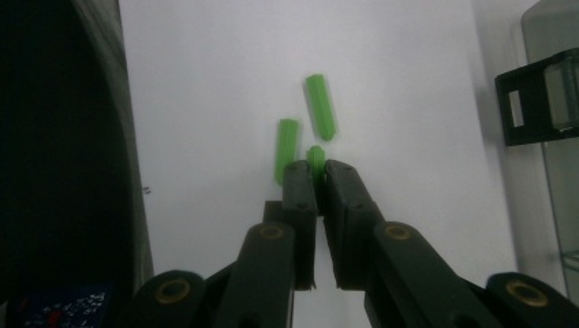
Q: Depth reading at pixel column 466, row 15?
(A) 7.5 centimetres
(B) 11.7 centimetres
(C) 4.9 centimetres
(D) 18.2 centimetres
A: B
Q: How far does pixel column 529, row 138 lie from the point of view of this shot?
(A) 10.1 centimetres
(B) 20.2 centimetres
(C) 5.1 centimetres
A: A
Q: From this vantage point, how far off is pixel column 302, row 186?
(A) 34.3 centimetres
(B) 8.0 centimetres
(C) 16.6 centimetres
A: B
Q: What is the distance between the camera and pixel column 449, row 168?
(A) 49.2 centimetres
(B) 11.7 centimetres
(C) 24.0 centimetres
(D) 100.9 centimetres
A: B
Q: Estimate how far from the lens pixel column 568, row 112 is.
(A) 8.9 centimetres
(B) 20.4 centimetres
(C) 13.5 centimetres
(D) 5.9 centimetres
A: A
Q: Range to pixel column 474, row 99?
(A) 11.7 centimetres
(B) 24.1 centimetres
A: A
